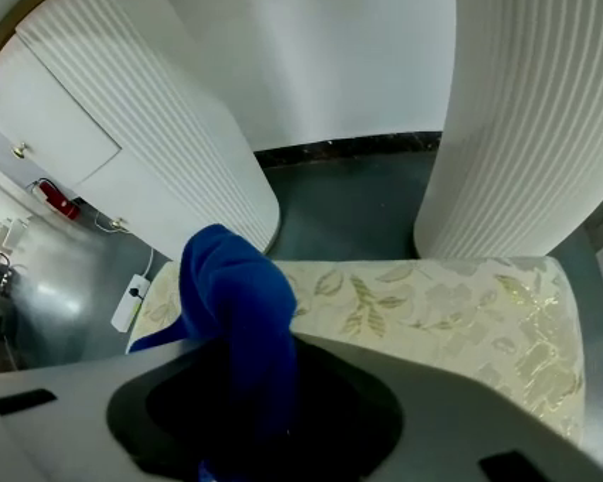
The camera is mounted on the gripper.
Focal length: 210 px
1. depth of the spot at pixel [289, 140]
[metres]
Around 0.713 metres.
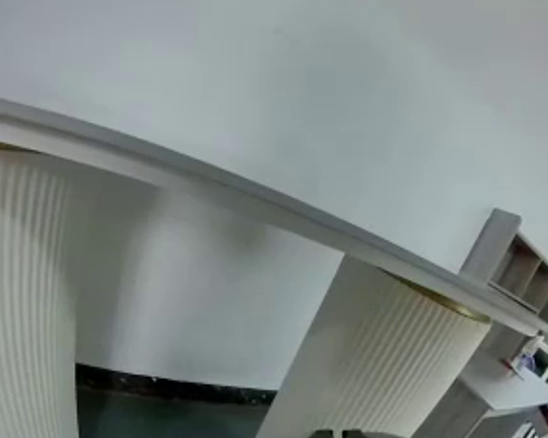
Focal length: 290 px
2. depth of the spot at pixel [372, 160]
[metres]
Around 0.734 metres.
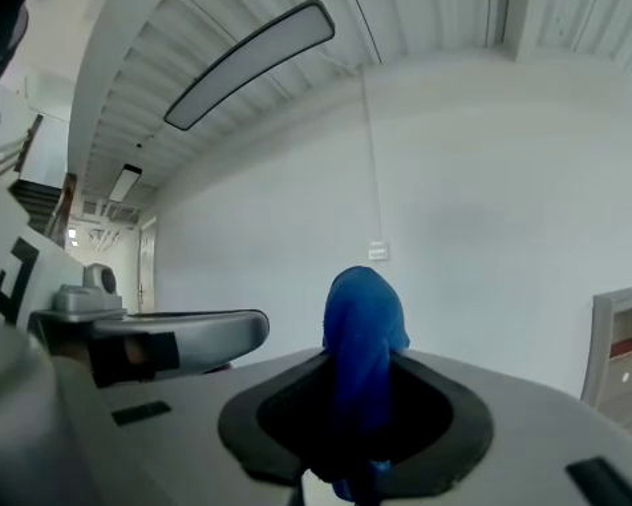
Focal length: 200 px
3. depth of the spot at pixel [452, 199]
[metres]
Around 0.689 metres.
